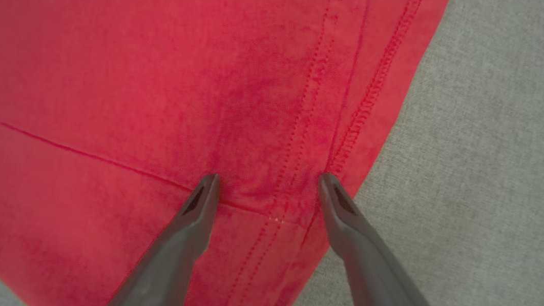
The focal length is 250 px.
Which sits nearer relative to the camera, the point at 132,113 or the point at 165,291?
the point at 165,291

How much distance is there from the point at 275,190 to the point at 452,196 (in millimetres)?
79

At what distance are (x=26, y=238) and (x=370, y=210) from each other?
0.468ft

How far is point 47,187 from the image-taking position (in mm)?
101

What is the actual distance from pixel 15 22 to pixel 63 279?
0.361 feet

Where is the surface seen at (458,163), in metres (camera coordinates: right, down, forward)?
(0.084, 0.005, 0.110)

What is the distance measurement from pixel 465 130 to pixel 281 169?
0.282 ft

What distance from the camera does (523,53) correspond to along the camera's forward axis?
11.6cm

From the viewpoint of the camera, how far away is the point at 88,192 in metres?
0.101

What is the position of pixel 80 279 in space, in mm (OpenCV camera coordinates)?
(-77, 51, 99)

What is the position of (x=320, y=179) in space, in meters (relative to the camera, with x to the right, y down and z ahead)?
(0.019, 0.010, 0.098)

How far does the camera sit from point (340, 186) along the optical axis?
0.303 ft

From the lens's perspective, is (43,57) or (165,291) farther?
(43,57)

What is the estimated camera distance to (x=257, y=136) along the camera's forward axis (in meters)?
0.103

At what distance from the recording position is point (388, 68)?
105 mm

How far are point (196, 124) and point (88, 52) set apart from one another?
5.5 cm

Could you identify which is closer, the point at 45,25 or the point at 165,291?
the point at 165,291

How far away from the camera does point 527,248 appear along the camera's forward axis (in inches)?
4.43

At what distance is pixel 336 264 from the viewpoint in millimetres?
106

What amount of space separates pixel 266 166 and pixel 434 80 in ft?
0.277

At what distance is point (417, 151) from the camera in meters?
0.108
